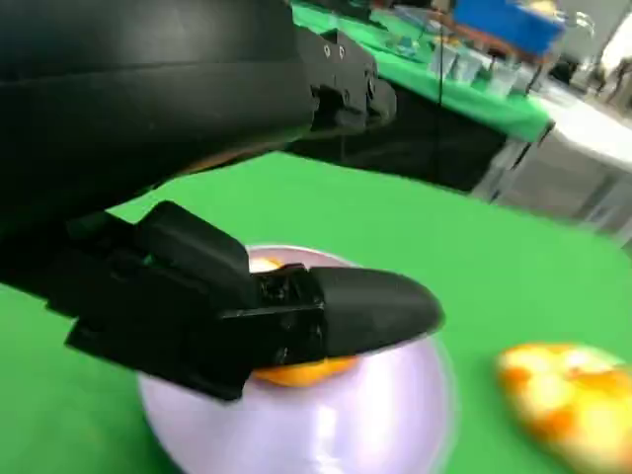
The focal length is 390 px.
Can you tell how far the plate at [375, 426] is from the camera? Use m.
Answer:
The depth is 0.242 meters.
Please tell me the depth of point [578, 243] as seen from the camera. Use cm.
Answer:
Roughly 56.2 centimeters from the viewpoint.
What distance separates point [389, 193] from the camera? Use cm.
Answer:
Around 52.4 centimeters.
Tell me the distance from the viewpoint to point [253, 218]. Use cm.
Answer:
That's 39.2 centimeters.
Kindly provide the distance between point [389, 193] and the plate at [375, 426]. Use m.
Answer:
Close to 0.339 meters.
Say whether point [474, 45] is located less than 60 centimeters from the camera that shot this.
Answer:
no
